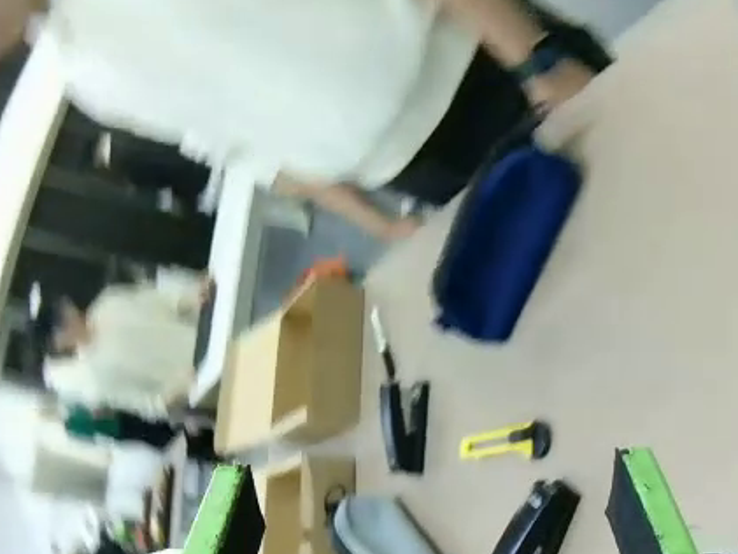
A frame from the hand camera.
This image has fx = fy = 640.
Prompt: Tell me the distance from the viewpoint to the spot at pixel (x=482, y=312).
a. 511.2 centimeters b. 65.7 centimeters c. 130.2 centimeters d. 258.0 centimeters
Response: b.

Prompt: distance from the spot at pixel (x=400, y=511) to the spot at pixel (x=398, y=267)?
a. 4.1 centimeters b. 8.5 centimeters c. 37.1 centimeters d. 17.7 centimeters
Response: c.

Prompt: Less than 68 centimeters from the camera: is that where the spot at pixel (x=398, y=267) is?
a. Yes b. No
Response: b.

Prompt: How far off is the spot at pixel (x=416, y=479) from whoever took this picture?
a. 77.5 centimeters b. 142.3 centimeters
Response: a.

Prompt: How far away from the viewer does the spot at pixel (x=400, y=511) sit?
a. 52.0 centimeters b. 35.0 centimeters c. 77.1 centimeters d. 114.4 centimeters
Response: c.

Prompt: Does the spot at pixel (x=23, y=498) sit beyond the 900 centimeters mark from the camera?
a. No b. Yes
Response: a.

